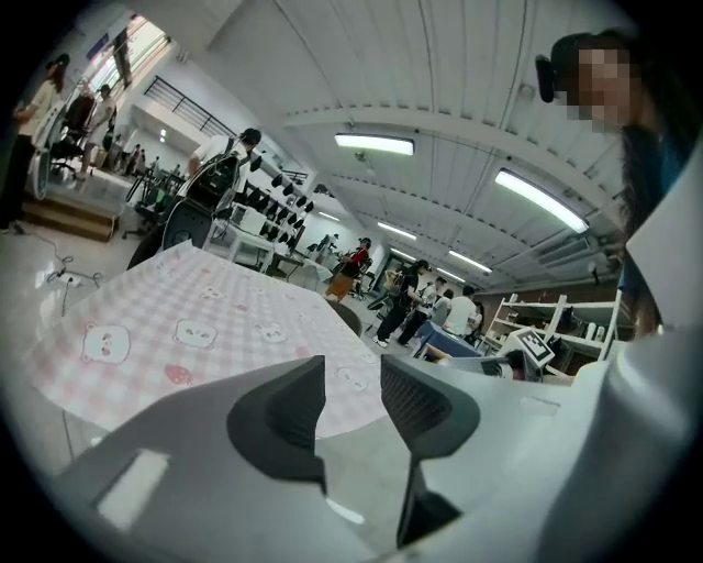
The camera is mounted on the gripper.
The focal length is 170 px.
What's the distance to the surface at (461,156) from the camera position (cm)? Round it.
163 cm
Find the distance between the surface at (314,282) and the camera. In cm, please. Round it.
357 cm
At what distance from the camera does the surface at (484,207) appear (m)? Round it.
2.22 m
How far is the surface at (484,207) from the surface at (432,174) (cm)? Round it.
105 cm
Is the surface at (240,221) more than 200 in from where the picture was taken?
no
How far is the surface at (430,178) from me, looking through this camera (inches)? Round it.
94 in
